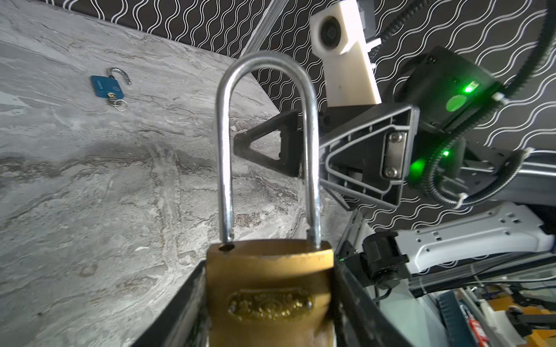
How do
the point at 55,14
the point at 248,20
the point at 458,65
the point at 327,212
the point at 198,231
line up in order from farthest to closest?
the point at 248,20, the point at 327,212, the point at 55,14, the point at 198,231, the point at 458,65

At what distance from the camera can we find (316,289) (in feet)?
0.268

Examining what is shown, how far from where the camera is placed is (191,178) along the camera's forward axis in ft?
1.156

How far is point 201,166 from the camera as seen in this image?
38.0 centimetres

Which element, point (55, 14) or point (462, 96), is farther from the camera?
point (55, 14)

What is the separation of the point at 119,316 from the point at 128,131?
24.8cm

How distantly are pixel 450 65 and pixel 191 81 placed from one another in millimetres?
514

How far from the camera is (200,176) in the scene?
366 millimetres

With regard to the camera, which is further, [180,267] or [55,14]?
[55,14]

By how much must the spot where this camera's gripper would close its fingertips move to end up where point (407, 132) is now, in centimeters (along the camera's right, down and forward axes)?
(8.8, -6.9, 3.3)

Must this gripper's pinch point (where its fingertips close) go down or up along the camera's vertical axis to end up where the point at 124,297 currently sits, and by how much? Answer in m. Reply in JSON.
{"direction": "down", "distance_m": 0.090}

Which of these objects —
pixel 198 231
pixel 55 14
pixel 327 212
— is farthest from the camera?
pixel 327 212

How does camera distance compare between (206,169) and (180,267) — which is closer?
(180,267)

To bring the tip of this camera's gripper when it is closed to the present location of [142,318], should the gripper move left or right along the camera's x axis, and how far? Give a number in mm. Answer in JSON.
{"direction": "left", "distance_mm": 145}

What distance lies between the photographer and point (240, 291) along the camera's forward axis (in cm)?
8.0

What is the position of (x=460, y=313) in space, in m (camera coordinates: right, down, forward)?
(0.616, 0.466, 0.640)

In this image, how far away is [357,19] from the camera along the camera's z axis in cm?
14.3

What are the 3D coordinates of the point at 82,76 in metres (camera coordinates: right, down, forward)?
(-0.321, -0.134, 0.326)

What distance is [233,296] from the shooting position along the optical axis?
8.0 cm

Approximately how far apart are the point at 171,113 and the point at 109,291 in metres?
0.300

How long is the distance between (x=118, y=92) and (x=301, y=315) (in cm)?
42.2

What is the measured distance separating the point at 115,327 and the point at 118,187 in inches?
6.09

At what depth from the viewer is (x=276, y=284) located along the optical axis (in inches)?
3.18

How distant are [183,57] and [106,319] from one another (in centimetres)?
55.4

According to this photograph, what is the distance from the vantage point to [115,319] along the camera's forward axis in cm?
20.3

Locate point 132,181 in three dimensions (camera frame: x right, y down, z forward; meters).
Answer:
(-0.208, 0.027, 0.287)

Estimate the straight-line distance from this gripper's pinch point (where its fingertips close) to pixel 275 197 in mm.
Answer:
376
